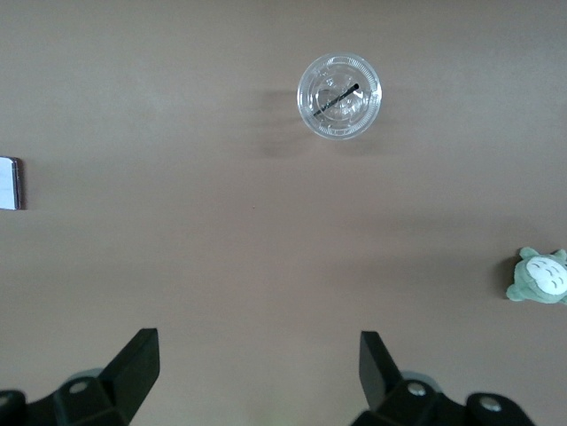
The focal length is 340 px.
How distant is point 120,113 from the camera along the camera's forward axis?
0.542 m

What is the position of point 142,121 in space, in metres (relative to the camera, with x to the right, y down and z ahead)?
(-0.229, -0.148, 0.544)

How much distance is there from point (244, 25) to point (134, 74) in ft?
0.615

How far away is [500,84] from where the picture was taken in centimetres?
52.5

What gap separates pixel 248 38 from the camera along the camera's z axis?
20.36 inches

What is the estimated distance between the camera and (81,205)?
22.52 inches

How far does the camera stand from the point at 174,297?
0.602 metres

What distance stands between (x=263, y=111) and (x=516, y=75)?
1.289 ft

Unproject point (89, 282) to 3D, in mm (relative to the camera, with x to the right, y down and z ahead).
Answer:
(-346, 120, 599)

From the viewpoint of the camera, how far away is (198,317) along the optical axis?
609 mm

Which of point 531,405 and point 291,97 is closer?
point 291,97

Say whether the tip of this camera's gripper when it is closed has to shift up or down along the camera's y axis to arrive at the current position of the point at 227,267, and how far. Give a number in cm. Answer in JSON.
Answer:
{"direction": "down", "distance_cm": 3.1}

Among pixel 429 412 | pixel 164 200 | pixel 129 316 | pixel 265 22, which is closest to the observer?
pixel 429 412

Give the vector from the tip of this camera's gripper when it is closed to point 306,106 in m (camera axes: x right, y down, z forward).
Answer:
(0.036, -0.187, 0.244)

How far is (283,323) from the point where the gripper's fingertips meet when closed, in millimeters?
465

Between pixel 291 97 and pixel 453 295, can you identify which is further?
pixel 453 295

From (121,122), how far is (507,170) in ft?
2.051

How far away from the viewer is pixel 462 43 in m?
0.514

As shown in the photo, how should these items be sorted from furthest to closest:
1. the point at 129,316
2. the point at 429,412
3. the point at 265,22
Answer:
the point at 129,316
the point at 265,22
the point at 429,412

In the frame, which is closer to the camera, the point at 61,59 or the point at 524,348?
the point at 61,59

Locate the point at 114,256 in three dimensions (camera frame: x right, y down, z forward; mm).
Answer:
(-295, 73, 589)

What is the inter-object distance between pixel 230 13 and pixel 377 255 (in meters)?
0.446

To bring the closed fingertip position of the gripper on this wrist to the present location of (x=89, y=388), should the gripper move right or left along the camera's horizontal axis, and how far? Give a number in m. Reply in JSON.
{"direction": "left", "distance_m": 0.051}

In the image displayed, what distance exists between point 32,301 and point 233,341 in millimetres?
366

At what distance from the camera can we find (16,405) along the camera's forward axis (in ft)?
0.353

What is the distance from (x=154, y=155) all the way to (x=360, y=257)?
0.379 metres

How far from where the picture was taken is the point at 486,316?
60.1cm
